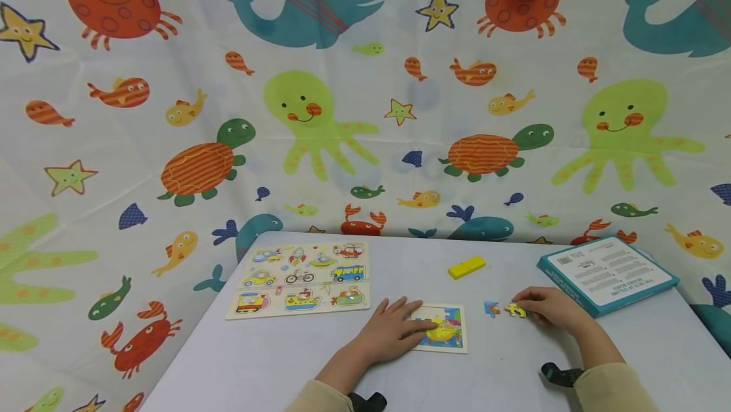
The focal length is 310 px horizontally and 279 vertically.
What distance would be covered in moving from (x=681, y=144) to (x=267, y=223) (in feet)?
3.094

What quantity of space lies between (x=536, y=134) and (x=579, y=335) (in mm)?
424

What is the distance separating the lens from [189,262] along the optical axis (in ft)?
2.333

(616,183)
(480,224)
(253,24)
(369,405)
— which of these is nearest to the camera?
(369,405)

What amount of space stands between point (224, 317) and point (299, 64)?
0.579 m

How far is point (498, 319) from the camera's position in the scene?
592mm

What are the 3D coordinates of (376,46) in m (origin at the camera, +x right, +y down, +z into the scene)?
(0.022, -0.311, 0.557)

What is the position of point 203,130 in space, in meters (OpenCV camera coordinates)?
(-0.316, -0.164, 0.650)

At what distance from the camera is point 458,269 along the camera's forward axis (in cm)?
69.5

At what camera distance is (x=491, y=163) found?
67.9cm

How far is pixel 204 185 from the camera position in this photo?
2.303 ft

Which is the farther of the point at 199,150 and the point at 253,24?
the point at 199,150

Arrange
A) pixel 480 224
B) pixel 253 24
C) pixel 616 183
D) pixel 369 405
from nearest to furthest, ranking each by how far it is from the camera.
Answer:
pixel 369 405
pixel 253 24
pixel 616 183
pixel 480 224

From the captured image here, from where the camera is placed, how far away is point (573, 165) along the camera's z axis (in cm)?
63.5

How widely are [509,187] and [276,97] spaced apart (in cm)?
55.9

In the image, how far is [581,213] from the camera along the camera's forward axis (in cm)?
70.6

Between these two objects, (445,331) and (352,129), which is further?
(352,129)

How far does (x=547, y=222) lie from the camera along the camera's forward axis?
29.34 inches

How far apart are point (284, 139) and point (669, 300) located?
0.899 metres

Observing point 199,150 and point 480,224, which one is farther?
point 480,224

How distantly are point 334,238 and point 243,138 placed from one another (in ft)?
1.130

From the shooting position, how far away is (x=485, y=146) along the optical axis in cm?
64.8

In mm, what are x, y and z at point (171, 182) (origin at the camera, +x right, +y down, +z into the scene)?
(-375, -49, 642)
